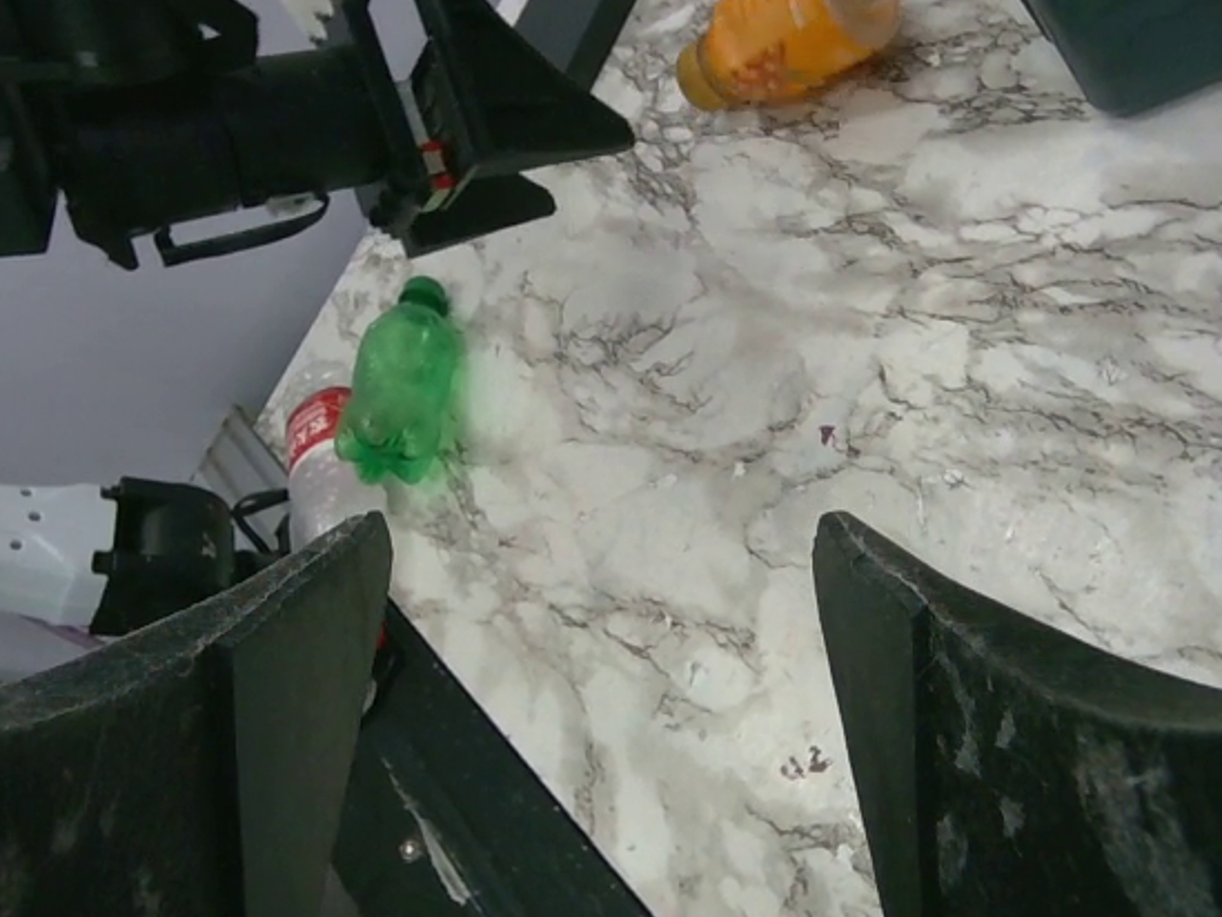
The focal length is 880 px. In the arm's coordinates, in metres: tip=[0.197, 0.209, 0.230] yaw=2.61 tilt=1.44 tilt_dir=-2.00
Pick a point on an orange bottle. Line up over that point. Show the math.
Orange bottle: pixel (815, 5)
Going straight down, the gripper lands at: (1009, 726)
Gap right in the picture ≈ 0.006 m (measured in the arm's xy plane; from this camera angle, the point appears left of the landing spot)
Gap up in the picture ≈ 0.309 m
Picture right, in the arm's axes = (cos(yaw), sin(yaw)) = (cos(2.61), sin(2.61)) = (-0.862, 0.507)
Picture up, in the arm's axes = (-sin(yaw), cos(yaw)) = (-0.507, -0.862)
Move = gap right × picture right + gap up × picture up = 0.006 × (-0.862, 0.507) + 0.309 × (-0.507, -0.862) = (-0.162, -0.263) m
Target = tip + move = (0.197, 0.209) + (-0.162, -0.263) = (0.035, -0.054) m
Length of the move = √((-0.162)² + (-0.263)²) = 0.309 m
Lined up before moving (within 0.02 m)? 0.309 ≥ 0.02, so no
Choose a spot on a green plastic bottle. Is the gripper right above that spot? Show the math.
Green plastic bottle: pixel (395, 428)
Going straight down, the gripper lands at: (1009, 726)
Gap right in the picture ≈ -0.294 m
Gap up in the picture ≈ 0.201 m
Picture right, in the arm's axes = (cos(yaw), sin(yaw)) = (cos(2.61), sin(2.61)) = (-0.862, 0.507)
Picture up, in the arm's axes = (-sin(yaw), cos(yaw)) = (-0.507, -0.862)
Move = gap right × picture right + gap up × picture up = -0.294 × (-0.862, 0.507) + 0.201 × (-0.507, -0.862) = (0.152, -0.322) m
Target = tip + move = (0.197, 0.209) + (0.152, -0.322) = (0.349, -0.113) m
Length of the move = √(0.152² + (-0.322)²) = 0.356 m
Lined up (within 0.02 m)? 0.356 ≥ 0.02, so no
